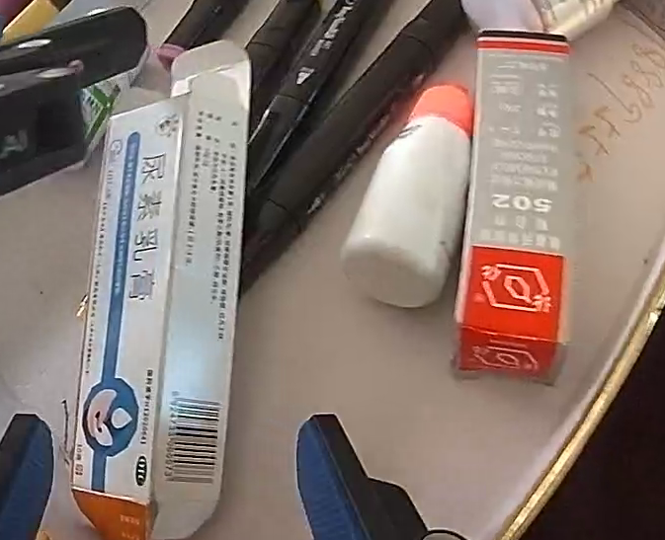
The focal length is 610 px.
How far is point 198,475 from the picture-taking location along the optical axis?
11.3cm

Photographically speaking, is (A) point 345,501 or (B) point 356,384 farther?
(B) point 356,384

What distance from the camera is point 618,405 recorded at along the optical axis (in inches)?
4.37

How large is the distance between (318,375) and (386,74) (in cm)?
7.5

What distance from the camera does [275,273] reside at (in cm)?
14.1

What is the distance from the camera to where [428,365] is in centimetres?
12.5

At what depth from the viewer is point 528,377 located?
0.12 m

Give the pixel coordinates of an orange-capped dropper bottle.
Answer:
(410, 204)

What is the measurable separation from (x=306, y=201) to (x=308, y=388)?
0.04m

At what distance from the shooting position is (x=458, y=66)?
15.4 centimetres

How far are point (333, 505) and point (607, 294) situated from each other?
2.88 inches

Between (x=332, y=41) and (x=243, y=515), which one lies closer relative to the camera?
(x=243, y=515)

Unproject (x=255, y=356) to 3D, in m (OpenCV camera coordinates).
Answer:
(-0.017, 0.019, 0.133)

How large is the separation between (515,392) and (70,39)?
11.1 cm

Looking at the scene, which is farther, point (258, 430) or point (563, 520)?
point (258, 430)

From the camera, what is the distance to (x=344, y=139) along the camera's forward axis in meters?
0.14

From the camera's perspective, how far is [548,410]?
4.53 inches

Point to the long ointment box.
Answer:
[163, 273]

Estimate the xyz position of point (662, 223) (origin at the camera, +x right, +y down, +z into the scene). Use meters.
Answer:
(0.076, -0.010, 0.124)
